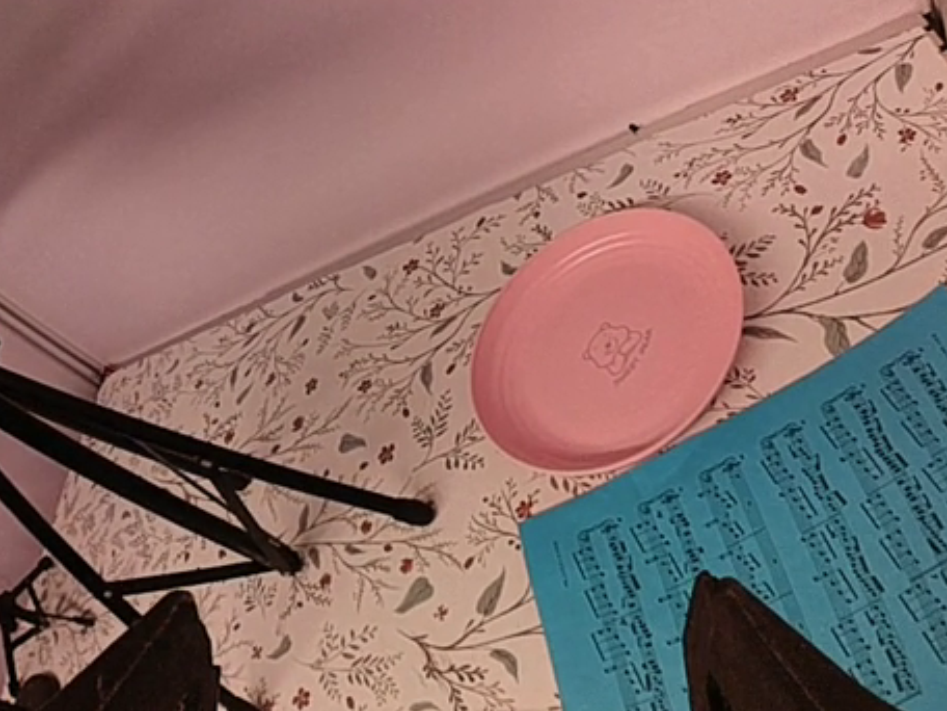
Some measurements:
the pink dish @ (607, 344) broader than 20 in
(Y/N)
N
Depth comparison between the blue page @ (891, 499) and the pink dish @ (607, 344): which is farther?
That would be the pink dish.
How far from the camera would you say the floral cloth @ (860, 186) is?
It's about 16.0 in away.
